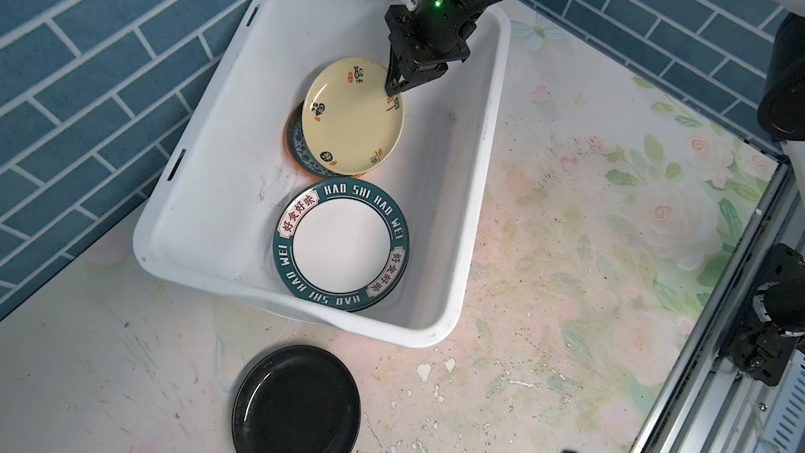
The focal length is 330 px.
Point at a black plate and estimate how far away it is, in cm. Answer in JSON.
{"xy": [295, 414], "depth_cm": 40.2}
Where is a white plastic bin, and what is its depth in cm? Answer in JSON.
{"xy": [312, 21], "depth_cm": 46.1}
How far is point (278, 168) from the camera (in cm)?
48.8
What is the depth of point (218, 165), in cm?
37.8
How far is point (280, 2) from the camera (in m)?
0.420
